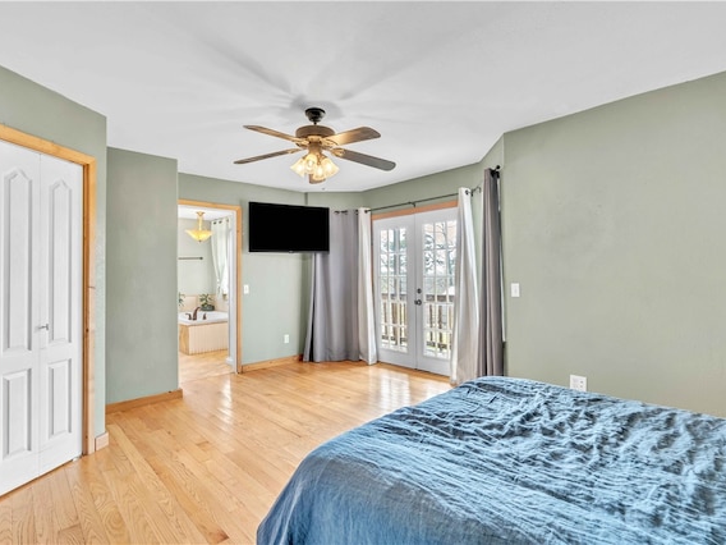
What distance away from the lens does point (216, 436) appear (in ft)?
9.91

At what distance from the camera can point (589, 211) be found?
9.35ft

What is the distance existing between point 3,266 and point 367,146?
282 centimetres

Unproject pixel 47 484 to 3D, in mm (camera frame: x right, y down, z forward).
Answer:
(-1957, 1314, 2343)

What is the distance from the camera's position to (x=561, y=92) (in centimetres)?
257

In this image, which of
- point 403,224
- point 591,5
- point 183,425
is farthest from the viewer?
point 403,224

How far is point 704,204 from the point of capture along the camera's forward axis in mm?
2400

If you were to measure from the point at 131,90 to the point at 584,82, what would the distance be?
9.58 ft

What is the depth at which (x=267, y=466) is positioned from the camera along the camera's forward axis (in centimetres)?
257

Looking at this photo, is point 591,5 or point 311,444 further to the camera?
point 311,444

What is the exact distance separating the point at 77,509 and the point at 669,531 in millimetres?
2693

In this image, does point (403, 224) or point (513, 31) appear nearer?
point (513, 31)

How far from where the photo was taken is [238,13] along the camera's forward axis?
1.73 meters

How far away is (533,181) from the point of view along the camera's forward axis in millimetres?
3161

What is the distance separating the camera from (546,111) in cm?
288

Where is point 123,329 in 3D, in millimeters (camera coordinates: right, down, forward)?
(-2278, 541, 3592)

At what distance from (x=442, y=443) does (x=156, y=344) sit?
339cm

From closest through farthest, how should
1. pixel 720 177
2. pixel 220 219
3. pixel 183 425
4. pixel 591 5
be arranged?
1. pixel 591 5
2. pixel 720 177
3. pixel 183 425
4. pixel 220 219

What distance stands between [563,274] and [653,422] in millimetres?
1580

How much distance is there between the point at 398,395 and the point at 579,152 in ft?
9.12

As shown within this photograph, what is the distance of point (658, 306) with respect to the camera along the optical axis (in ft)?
8.41

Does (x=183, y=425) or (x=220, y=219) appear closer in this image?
(x=183, y=425)

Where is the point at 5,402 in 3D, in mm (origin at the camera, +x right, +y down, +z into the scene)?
(-2116, 769, 2233)
